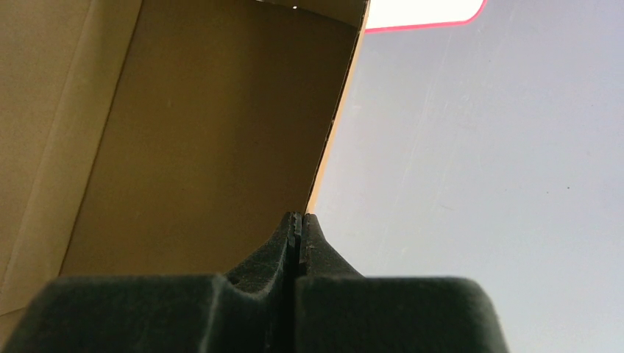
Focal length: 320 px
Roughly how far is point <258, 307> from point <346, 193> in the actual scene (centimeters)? Point <346, 193> lies at a distance from point <258, 307> of about 57.9cm.
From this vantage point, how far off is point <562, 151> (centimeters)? Point <562, 151> lies at roughly 50.7cm from the camera.
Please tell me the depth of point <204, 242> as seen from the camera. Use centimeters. The camera sees point <204, 242> at a depth of 17.9cm.
